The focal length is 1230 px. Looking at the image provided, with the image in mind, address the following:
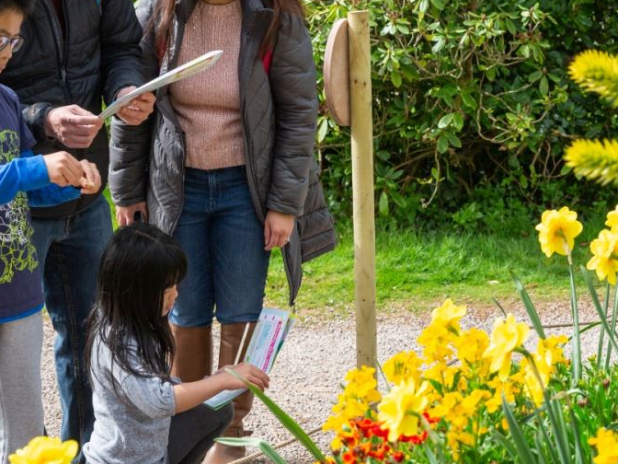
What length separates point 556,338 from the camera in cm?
268

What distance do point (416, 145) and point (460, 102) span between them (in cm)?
53

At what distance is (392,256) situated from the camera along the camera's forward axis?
6737mm

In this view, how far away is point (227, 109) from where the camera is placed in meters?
3.86

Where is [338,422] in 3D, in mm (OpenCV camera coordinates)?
(64, 403, 2616)

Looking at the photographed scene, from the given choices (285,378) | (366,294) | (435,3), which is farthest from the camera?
(435,3)

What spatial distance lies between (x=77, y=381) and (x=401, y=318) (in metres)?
2.25

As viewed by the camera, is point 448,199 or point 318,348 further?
point 448,199

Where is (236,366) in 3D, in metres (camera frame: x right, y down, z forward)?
(-0.19, 0.36, 3.33)

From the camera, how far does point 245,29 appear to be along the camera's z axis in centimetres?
384

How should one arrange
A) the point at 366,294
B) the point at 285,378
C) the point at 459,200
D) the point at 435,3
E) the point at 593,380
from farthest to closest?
the point at 459,200 > the point at 435,3 > the point at 285,378 > the point at 366,294 > the point at 593,380

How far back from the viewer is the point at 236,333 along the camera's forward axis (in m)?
4.05

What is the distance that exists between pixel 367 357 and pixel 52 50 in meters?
1.31

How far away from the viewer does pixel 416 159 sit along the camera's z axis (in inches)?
278

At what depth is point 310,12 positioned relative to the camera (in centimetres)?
659

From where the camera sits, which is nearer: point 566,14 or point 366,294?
point 366,294

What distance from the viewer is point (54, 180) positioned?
3.11 m

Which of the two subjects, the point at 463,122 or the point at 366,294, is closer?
the point at 366,294

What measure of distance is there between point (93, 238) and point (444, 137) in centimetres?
304

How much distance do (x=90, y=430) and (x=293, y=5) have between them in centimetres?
151

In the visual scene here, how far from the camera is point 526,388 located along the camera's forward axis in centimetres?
267

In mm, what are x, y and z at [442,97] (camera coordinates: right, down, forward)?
(710, -715, 6504)

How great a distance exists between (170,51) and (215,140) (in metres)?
0.32
